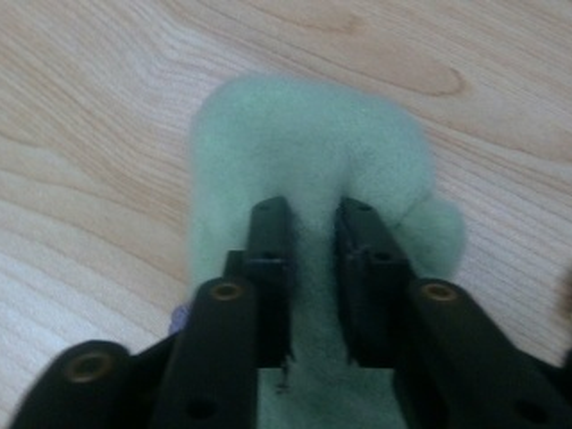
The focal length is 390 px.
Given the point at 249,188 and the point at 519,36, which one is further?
the point at 519,36

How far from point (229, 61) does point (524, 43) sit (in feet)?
0.340

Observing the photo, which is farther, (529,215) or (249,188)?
(529,215)

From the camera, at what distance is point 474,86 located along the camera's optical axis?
0.134 meters

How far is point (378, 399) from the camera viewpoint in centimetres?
8.6

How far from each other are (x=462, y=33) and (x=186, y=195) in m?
0.111

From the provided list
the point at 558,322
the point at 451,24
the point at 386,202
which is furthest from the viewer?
the point at 451,24

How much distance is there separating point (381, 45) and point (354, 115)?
0.053 m

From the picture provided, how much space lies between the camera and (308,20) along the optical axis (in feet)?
0.447

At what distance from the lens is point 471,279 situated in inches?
4.66

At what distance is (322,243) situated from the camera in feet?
0.300

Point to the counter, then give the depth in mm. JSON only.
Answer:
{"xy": [27, 134], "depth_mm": 122}

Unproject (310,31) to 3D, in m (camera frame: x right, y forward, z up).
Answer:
(0.008, 0.135, 0.064)

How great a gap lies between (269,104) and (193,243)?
0.151ft

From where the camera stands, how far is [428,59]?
0.135 m

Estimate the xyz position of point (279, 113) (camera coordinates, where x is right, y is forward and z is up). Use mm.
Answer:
(-2, 99, 26)

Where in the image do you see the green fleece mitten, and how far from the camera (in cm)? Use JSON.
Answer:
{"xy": [313, 168], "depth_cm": 9.2}

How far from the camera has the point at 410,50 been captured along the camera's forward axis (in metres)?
0.136

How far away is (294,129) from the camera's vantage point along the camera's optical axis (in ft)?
0.314
